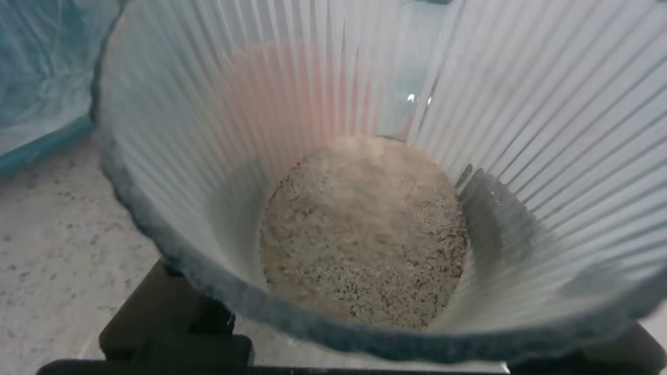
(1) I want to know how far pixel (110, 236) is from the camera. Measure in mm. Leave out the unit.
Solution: 201
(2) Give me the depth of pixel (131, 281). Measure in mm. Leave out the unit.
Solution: 206
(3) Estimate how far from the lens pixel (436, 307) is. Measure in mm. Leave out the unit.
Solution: 137
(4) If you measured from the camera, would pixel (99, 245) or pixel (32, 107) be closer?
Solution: pixel (32, 107)
